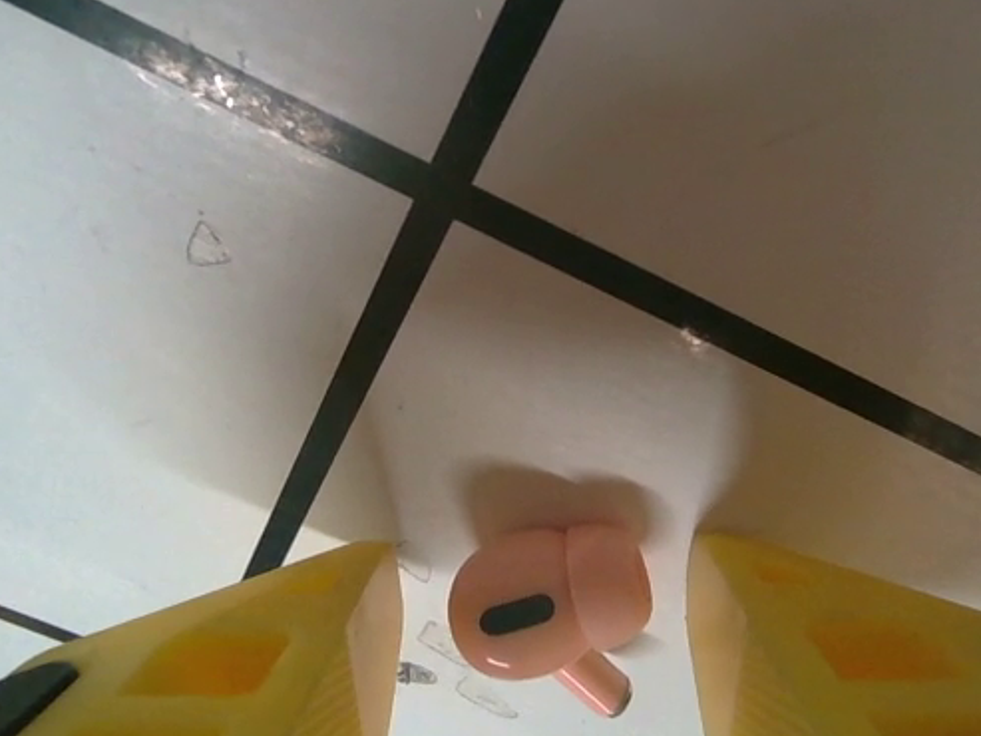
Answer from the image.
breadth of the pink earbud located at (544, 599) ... 2.1 centimeters
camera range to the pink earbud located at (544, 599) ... 8.4 centimeters
